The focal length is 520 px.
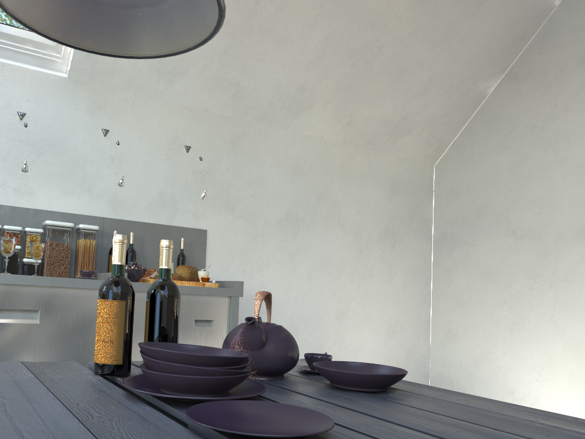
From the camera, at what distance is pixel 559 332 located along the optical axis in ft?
13.6

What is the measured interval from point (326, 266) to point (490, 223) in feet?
4.84

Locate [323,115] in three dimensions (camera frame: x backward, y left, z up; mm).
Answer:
(-4376, -246, 833)

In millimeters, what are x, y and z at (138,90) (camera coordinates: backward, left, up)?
(-3590, 1052, 892)

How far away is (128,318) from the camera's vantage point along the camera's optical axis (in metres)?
1.22

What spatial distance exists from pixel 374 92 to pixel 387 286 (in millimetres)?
1670

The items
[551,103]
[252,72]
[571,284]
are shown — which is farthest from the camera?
[551,103]

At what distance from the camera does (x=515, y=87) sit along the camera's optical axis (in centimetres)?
476

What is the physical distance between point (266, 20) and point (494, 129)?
91.3 inches

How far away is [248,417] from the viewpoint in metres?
0.84

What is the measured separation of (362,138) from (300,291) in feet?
4.81

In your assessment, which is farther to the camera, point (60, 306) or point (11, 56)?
point (11, 56)

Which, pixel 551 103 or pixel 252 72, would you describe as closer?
pixel 252 72

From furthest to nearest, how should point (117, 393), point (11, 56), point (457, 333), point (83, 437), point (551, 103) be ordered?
1. point (457, 333)
2. point (551, 103)
3. point (11, 56)
4. point (117, 393)
5. point (83, 437)

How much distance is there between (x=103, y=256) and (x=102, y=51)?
2.41 m

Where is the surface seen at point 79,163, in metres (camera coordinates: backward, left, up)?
(-3.31, 1.38, 0.37)

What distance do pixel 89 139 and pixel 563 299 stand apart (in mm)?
3612

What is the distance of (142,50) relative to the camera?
1168mm

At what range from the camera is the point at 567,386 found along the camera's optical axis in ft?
13.3

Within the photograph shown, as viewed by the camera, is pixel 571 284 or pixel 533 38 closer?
pixel 571 284

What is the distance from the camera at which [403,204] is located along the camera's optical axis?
503 cm

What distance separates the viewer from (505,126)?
4775 millimetres

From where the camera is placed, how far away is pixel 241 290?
328cm
